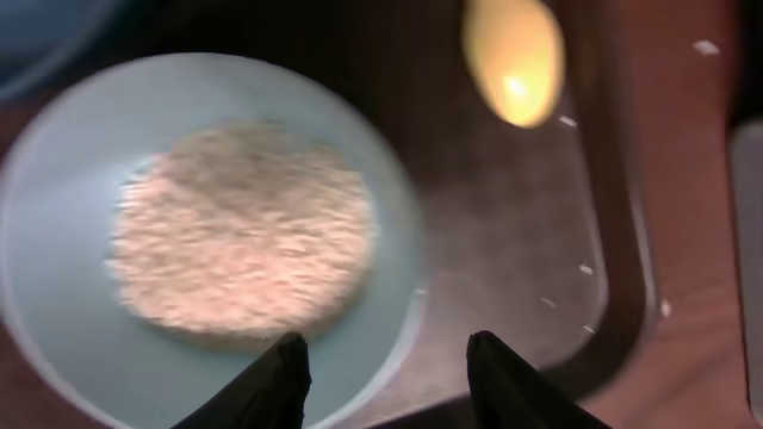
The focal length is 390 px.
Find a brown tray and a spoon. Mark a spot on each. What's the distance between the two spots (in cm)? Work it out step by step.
Brown tray: at (501, 262), depth ≈ 16.9 cm
Spoon: at (513, 60), depth ≈ 14.5 cm
Difference across the image ≈ 7.9 cm
Depth difference = 16.9 - 14.5 = 2.4 cm
Distance = √(difference across the image² + depth difference²) = √(7.9² + 2.4²) = 8.3 cm
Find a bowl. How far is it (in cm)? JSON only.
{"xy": [54, 274], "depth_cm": 11.8}
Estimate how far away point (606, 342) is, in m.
0.175
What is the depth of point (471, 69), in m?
0.151
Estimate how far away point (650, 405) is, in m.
0.194
